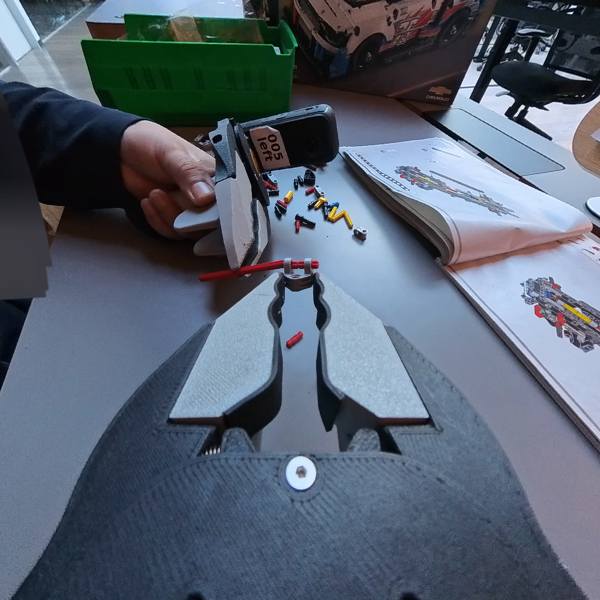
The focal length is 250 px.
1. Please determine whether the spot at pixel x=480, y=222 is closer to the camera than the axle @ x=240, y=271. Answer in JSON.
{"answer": false}
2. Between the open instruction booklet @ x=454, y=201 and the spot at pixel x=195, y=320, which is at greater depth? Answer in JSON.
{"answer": "open instruction booklet @ x=454, y=201"}
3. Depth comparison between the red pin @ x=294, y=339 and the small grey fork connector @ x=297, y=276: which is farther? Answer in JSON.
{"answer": "red pin"}
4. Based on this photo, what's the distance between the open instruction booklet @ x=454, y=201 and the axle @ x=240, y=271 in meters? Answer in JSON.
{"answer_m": 0.263}
